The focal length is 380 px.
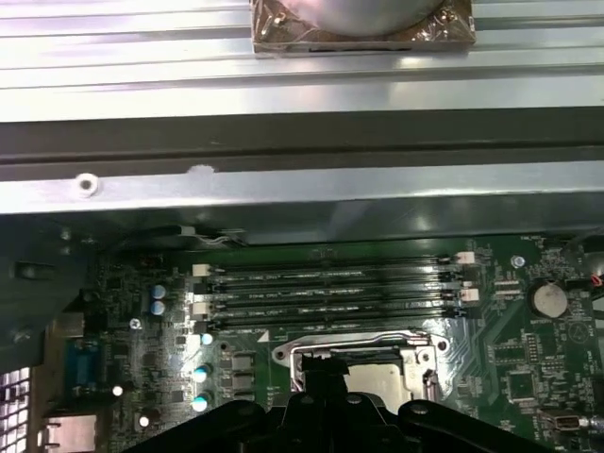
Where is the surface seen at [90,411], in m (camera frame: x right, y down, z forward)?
(-0.106, 0.091, 0.186)

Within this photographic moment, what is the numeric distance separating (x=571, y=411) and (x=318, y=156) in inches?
9.44

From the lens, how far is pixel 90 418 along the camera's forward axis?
182mm

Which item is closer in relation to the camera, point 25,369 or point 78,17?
point 25,369

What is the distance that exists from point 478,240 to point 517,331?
6.0cm

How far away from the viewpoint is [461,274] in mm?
213

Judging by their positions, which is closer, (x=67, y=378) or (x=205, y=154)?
(x=205, y=154)

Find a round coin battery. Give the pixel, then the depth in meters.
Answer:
[547, 300], 0.221 meters

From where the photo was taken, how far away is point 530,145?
0.079 m

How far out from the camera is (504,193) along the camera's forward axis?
0.080 meters

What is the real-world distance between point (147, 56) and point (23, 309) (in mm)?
190

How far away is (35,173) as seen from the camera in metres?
0.075

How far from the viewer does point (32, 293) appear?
0.144m

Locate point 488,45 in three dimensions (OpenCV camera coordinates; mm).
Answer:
(136, -135, 267)

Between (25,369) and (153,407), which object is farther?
(153,407)

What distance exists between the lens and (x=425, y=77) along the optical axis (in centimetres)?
26.4

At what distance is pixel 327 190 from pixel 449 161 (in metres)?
0.027

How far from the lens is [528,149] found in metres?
0.080
